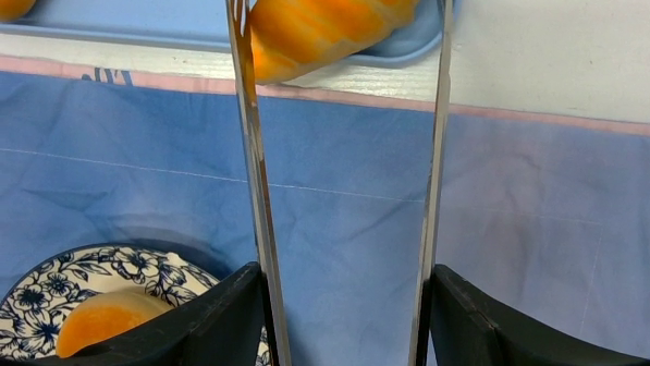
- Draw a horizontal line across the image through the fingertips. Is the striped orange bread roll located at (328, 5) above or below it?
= above
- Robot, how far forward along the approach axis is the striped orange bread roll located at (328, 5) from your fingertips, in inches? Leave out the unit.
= 4.1
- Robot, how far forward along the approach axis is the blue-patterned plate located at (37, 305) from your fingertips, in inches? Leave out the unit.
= 1.9
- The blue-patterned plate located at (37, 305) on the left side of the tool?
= yep
